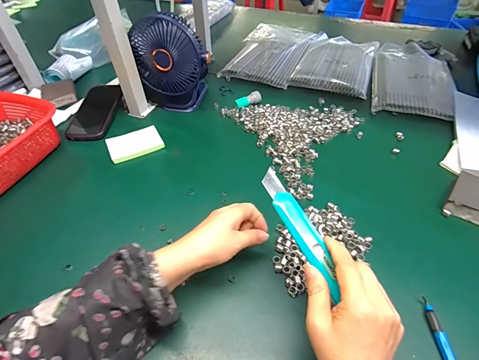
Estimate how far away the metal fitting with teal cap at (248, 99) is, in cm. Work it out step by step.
Edges: (237, 106), (260, 95)
Actual size ≈ 5.8 cm
Apparent size = √((260 - 237)² + (106 - 95)²) = 25 px
Focal length ≈ 290 px
Distance = focal length × actual size / apparent size = 290 × 5.8 / 25 = 67.3 cm
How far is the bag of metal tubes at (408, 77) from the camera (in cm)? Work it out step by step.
Edges: (372, 87), (455, 88)
Actual size ≈ 20.3 cm
Apparent size = √((455 - 372)² + (88 - 87)²) = 83 px
Distance = focal length × actual size / apparent size = 290 × 20.3 / 83 = 70.9 cm
